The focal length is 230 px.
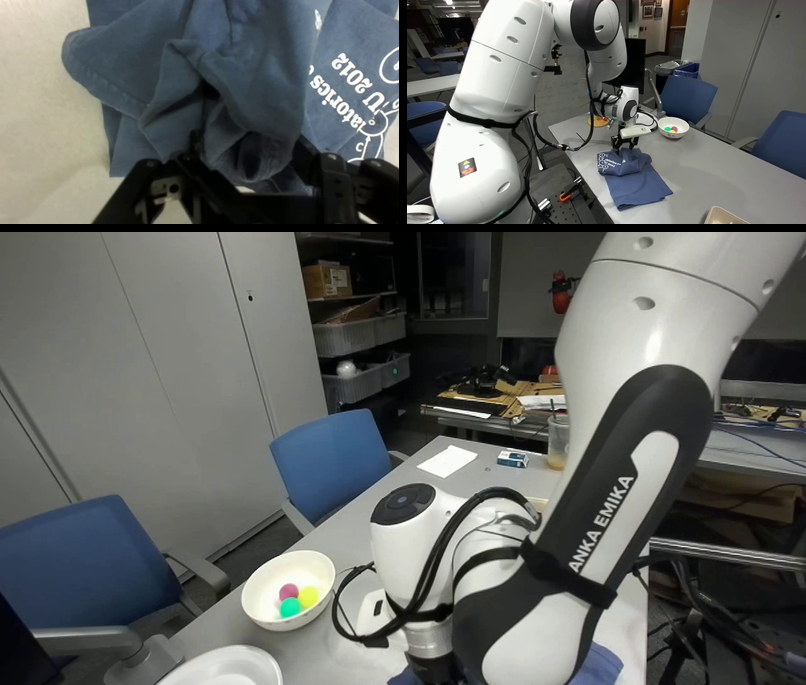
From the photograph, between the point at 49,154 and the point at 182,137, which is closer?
the point at 182,137

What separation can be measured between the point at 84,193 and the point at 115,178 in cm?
3.0

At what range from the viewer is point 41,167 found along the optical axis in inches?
7.57

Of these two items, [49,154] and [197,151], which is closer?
[197,151]

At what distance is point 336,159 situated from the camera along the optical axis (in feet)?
0.391

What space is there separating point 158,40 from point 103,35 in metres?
0.034

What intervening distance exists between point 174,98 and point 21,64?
0.127 m

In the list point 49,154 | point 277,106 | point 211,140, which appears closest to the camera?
point 277,106

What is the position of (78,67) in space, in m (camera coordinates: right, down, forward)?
(-0.077, -0.029, 0.145)

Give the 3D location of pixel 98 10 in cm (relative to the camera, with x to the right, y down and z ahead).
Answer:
(-7.4, -7.4, 16.6)

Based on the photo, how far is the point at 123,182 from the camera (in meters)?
0.101

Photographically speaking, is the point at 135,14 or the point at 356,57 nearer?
the point at 135,14

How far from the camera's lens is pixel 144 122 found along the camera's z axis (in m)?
0.145

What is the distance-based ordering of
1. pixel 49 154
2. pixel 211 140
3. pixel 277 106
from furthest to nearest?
1. pixel 49 154
2. pixel 211 140
3. pixel 277 106

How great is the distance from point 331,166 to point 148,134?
0.106 metres

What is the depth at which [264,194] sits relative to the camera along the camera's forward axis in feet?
0.321

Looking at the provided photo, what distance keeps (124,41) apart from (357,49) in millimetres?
164

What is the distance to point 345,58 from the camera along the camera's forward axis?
16.9 centimetres

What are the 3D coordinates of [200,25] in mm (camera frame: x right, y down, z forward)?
(0, -51, 135)

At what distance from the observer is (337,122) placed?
181 mm

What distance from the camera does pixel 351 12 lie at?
0.163 m

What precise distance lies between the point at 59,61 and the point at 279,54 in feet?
0.515

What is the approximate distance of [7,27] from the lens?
0.163 meters
